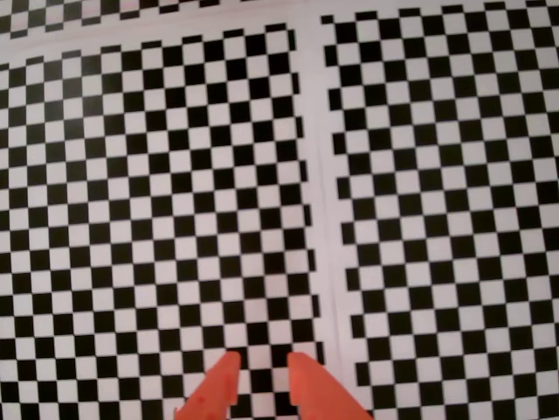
range to the surface at x=546, y=18: 0.09 m
the surface at x=83, y=79 camera distance: 0.09 m
measured depth of the surface at x=488, y=403: 0.09 m
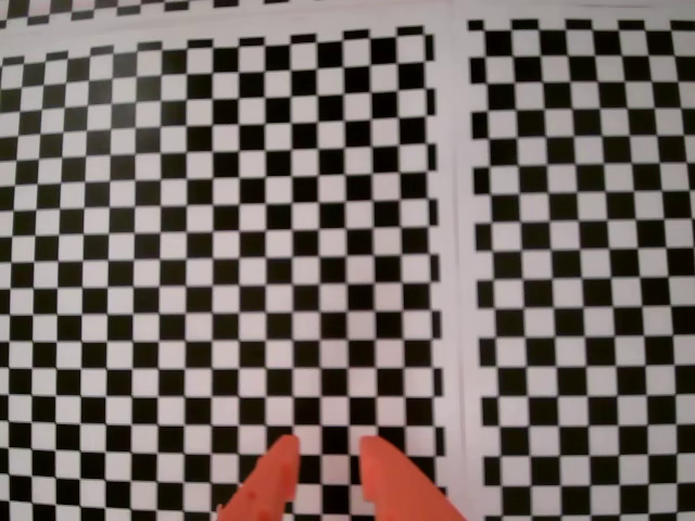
range to the surface at x=133, y=359: 0.09 m
the surface at x=418, y=411 camera distance: 0.09 m
measured depth of the surface at x=86, y=135: 0.09 m
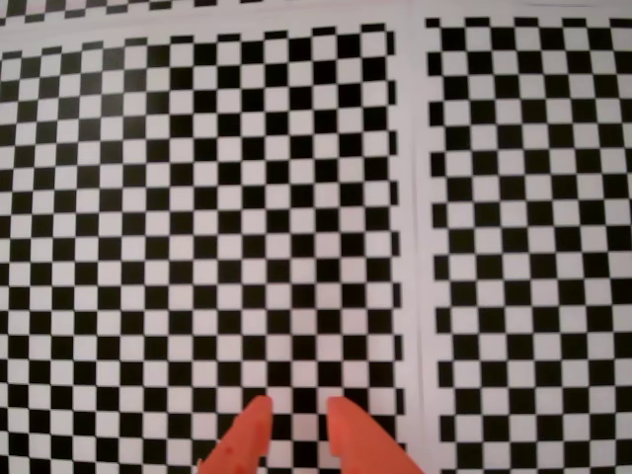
range to the surface at x=230, y=186: 0.09 m
the surface at x=577, y=400 camera distance: 0.09 m
measured depth of the surface at x=332, y=391: 0.09 m
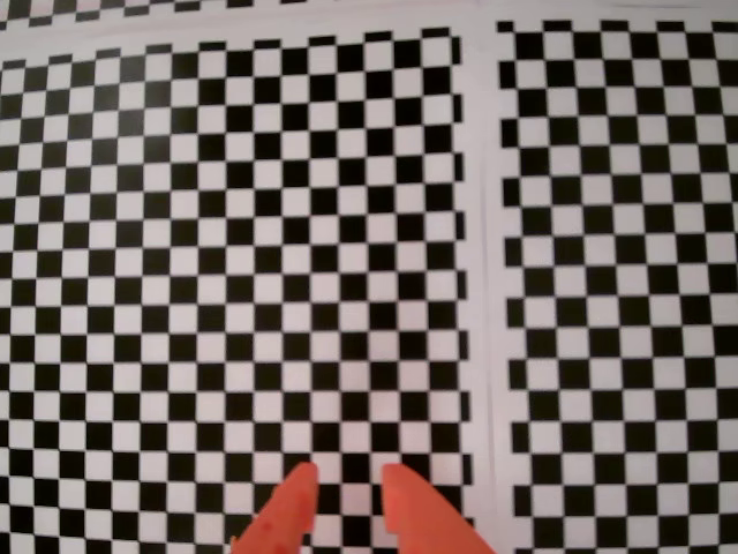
range to the surface at x=579, y=268: 0.09 m
the surface at x=403, y=96 camera distance: 0.09 m
measured depth of the surface at x=264, y=342: 0.09 m
